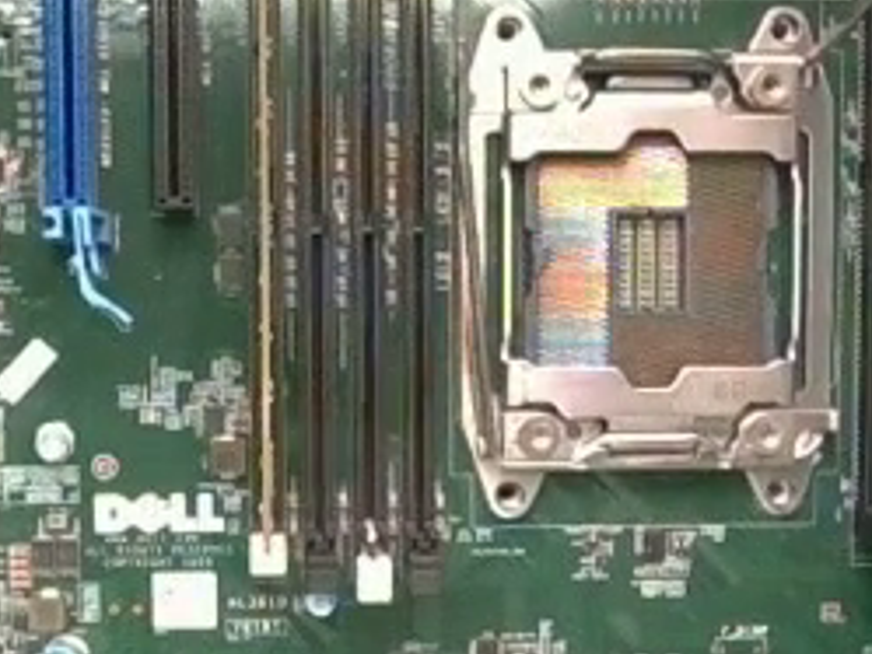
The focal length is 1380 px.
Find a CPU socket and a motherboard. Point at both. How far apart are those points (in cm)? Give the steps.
CPU socket: pixel (642, 187), depth ≈ 28.0 cm
Motherboard: pixel (379, 327), depth ≈ 28.2 cm
Difference across the image ≈ 6.0 cm
Depth difference = 28.2 - 28.0 = 0.2 cm
Distance = √(difference across the image² + depth difference²) = √(6.0² + 0.2²) = 6.0 cm
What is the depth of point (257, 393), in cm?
28.1
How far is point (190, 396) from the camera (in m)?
0.285
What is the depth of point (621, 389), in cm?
28.0
